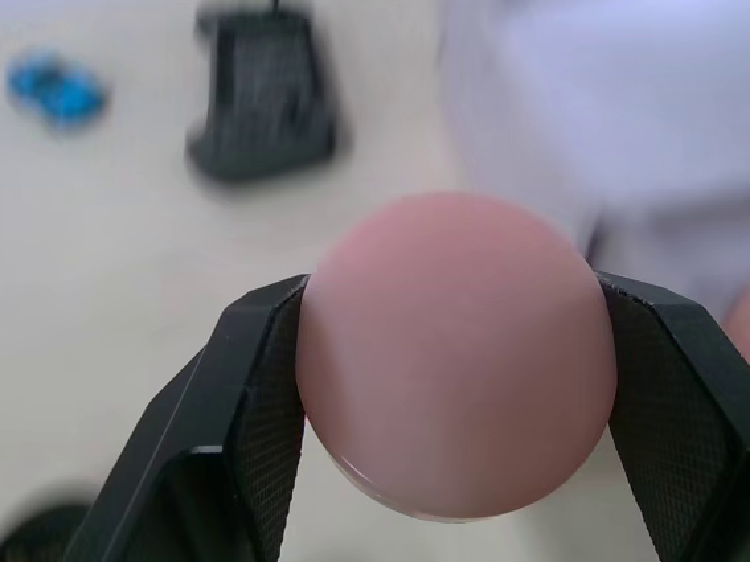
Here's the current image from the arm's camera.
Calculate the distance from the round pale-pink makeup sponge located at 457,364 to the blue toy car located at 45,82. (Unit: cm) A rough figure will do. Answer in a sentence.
The straight-line distance between the round pale-pink makeup sponge located at 457,364 and the blue toy car located at 45,82 is 47 centimeters.
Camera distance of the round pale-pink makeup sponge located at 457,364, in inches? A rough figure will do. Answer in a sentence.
The round pale-pink makeup sponge located at 457,364 is at a depth of 3 inches.
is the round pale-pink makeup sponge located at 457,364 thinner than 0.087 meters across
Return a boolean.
True
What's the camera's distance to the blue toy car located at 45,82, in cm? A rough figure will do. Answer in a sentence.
In this image, the depth of the blue toy car located at 45,82 is roughly 41 centimeters.
